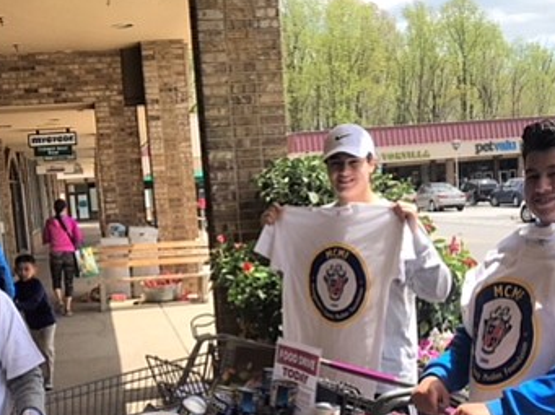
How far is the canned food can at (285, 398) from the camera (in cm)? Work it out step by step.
Endpoints: (284, 378), (284, 412)
Real size ~ 10.3 cm
Size in pixels = 412 - 378 = 34 px
Focal length ~ 850 px
Distance = focal length * real size / size in pixels = 850 * 10.3 / 34 = 257.5 cm
